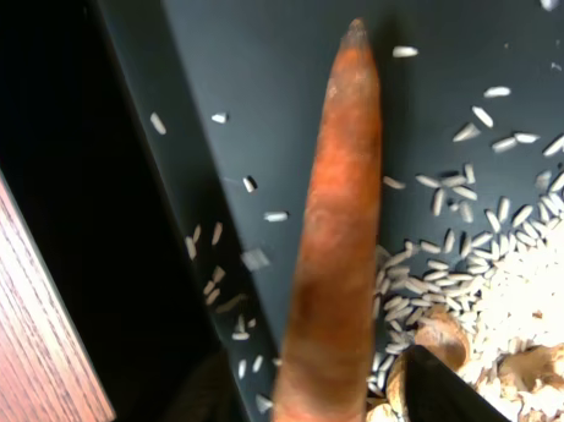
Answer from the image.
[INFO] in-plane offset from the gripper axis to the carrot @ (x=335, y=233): 0.005 meters to the right, 0.027 meters up
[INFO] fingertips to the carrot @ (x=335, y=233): 0.031 meters
